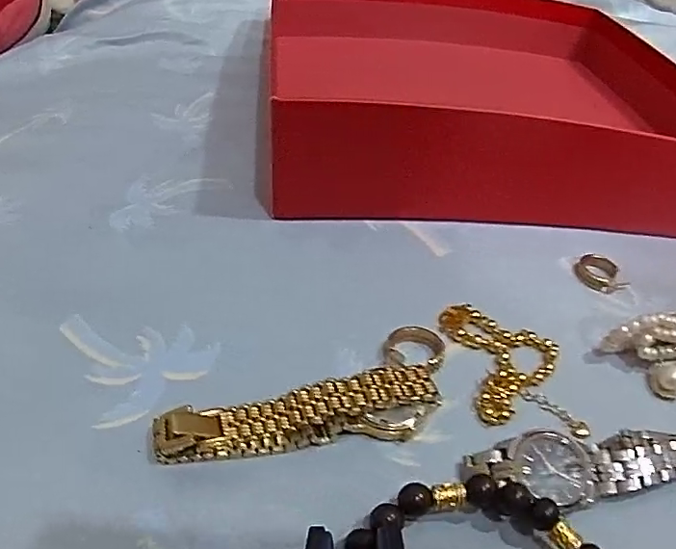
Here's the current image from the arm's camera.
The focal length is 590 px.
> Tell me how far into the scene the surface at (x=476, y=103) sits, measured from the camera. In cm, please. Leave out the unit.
33.0
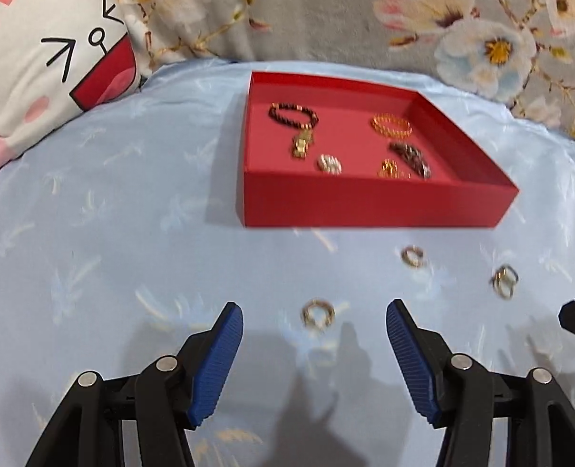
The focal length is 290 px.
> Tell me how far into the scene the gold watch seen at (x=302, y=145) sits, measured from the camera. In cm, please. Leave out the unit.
28.0
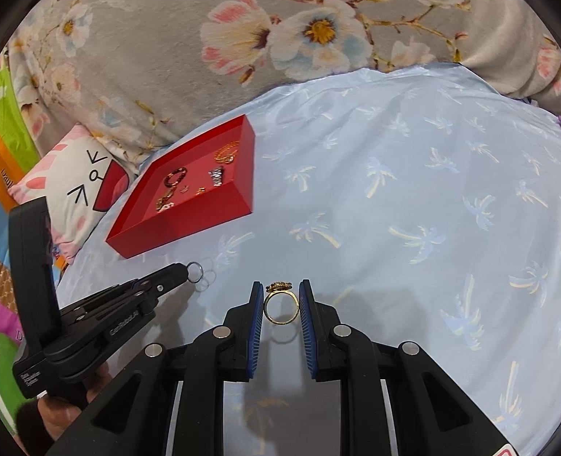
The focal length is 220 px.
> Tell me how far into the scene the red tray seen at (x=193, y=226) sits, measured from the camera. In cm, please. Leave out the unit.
26.5
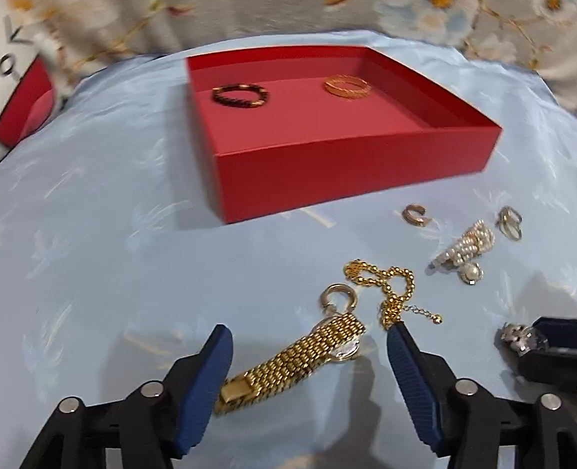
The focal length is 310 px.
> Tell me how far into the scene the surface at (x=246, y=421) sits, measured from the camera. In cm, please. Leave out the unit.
10.8
